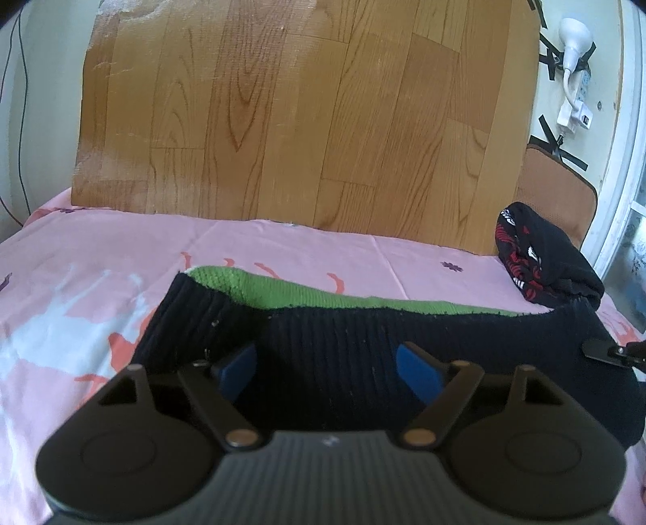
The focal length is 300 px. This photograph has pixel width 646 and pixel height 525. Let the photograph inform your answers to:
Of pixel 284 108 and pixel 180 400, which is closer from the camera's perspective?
pixel 180 400

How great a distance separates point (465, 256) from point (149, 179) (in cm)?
55.1

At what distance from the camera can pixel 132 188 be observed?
38.2cm

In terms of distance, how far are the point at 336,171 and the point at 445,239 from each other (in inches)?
9.29

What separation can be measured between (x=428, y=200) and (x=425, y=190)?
19 millimetres

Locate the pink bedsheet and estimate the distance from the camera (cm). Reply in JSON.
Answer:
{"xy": [283, 250], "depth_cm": 38.2}

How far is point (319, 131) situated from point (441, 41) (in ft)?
0.816

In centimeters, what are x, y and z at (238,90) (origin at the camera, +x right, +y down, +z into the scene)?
(-12.6, -25.7, 35.1)

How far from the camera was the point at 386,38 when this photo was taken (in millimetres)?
330

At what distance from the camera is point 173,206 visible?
413 millimetres

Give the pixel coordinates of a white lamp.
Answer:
(573, 45)

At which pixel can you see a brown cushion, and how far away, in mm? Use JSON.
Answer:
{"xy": [557, 190], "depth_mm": 490}

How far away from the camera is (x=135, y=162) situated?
36.9 centimetres

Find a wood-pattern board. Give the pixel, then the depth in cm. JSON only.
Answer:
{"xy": [303, 113], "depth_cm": 38.4}

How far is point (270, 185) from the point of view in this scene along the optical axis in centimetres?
43.5

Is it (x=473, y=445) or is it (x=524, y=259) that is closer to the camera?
(x=473, y=445)

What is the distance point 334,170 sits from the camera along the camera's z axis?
43.8 cm

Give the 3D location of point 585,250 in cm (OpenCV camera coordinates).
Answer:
(67.9, -6.6, 58.5)

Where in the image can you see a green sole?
(282, 294)

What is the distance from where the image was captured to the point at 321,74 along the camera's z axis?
13.94 inches

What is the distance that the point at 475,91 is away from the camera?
38.5cm

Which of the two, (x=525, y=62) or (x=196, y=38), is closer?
(x=196, y=38)
